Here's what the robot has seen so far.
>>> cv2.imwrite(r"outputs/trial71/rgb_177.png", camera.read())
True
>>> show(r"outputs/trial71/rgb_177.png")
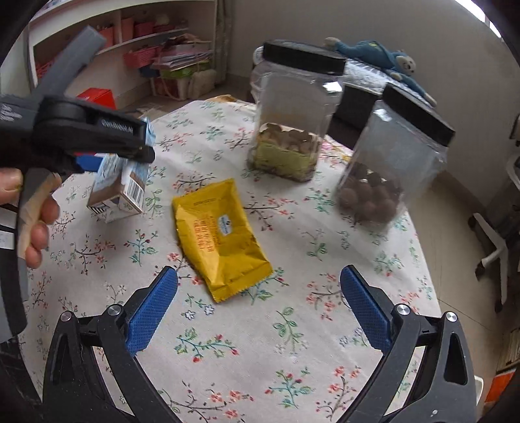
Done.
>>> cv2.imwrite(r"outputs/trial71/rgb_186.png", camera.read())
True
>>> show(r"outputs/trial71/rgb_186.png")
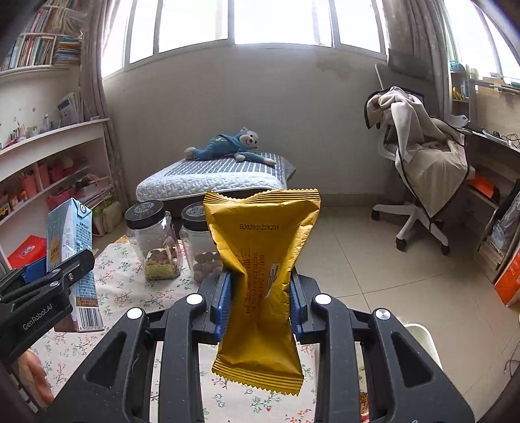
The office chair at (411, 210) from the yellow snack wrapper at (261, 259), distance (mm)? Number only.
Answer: 1223
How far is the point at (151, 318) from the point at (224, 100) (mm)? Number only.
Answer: 1201
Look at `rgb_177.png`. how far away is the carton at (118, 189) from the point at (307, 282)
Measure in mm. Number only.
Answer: 190
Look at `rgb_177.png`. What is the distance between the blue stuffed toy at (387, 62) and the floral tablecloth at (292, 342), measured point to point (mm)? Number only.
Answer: 837
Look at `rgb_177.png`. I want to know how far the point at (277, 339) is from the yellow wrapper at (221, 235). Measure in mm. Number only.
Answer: 113
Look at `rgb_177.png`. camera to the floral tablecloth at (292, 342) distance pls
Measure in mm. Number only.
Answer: 151
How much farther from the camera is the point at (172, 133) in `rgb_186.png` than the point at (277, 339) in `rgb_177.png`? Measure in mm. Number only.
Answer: 959
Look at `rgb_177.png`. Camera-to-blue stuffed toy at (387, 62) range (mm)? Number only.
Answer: 454
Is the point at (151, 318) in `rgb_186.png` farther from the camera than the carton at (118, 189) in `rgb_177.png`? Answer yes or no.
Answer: no
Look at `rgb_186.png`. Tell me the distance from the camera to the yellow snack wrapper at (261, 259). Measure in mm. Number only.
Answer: 112
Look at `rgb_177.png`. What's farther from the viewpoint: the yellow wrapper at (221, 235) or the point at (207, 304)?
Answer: yellow wrapper at (221, 235)
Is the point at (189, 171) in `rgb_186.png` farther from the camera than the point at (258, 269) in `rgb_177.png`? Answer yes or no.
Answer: yes
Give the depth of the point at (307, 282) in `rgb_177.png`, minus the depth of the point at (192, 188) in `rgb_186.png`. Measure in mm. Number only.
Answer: -456
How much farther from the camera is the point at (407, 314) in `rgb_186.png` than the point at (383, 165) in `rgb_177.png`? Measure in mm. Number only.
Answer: 343
